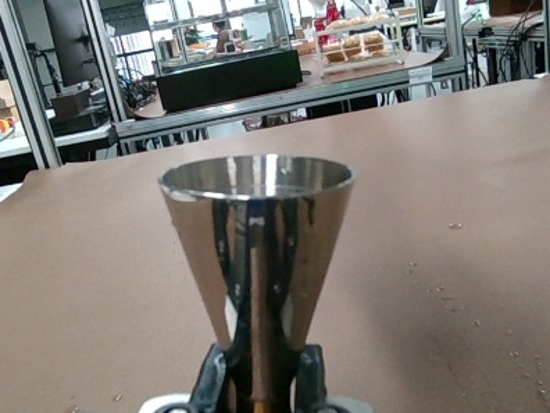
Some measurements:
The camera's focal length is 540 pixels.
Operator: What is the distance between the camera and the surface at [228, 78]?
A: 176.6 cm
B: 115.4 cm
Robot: A
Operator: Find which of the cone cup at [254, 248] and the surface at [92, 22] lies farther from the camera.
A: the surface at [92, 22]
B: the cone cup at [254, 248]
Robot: A
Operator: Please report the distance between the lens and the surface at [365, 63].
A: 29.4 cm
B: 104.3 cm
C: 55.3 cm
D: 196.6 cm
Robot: D
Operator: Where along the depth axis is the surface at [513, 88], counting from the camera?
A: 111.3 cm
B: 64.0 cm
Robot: A
